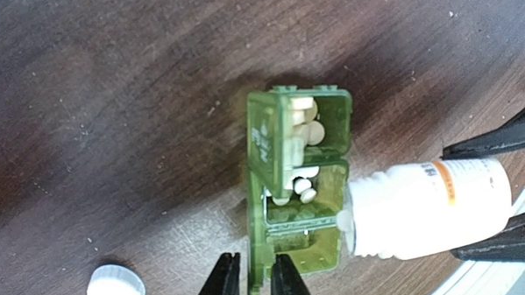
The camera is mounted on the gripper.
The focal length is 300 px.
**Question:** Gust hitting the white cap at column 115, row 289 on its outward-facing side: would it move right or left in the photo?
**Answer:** right

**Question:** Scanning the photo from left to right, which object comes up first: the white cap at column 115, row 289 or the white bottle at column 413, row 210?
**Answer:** the white cap

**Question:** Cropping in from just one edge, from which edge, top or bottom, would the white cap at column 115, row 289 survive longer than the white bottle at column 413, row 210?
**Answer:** top

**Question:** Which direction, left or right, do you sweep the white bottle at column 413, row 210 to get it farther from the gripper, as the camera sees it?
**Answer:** right

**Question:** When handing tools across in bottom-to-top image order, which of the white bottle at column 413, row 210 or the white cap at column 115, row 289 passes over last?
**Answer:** the white bottle

